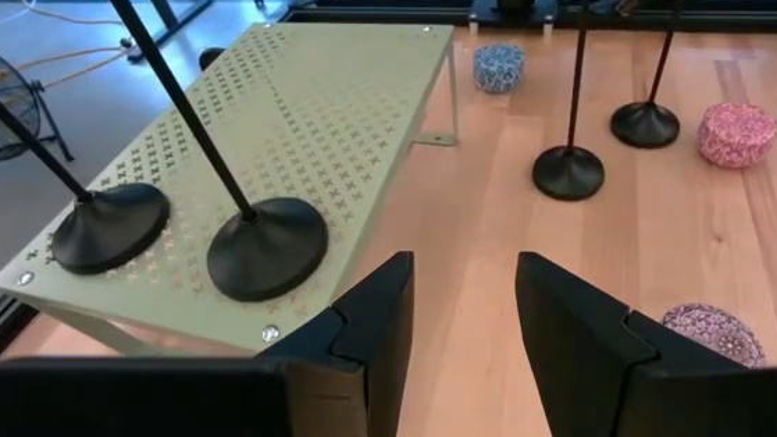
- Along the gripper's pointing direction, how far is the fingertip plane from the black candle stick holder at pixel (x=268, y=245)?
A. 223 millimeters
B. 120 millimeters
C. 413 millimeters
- B.
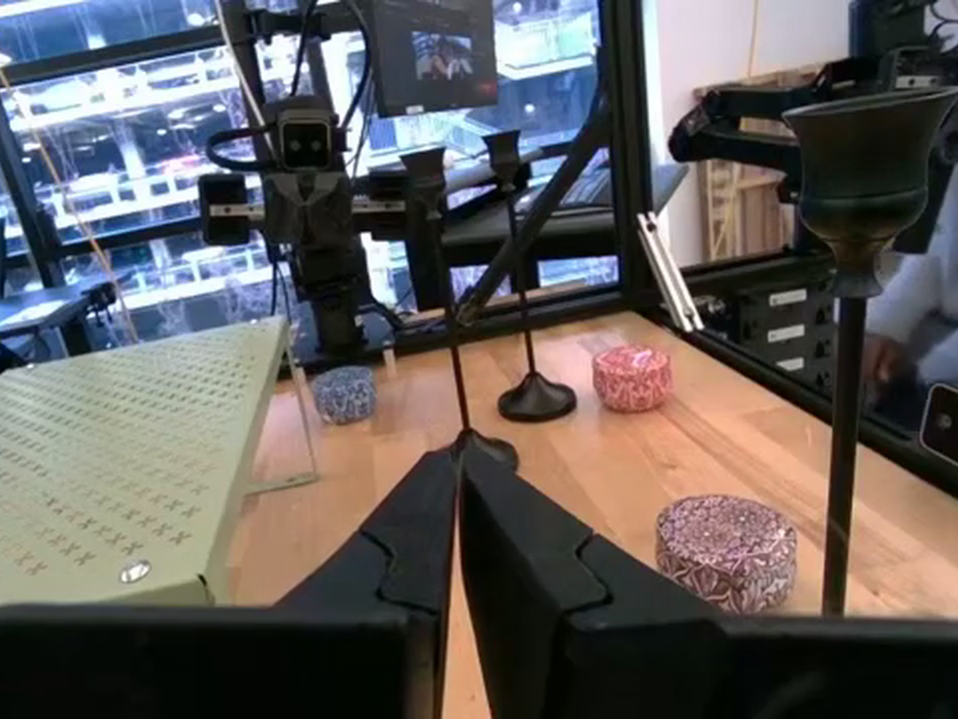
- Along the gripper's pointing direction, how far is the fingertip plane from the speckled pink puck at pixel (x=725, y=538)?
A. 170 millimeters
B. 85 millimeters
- A.
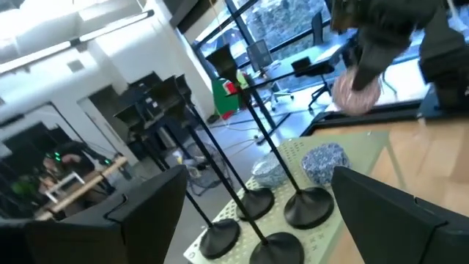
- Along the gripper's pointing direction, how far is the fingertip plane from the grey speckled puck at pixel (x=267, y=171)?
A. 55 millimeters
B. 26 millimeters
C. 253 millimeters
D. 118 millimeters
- C.
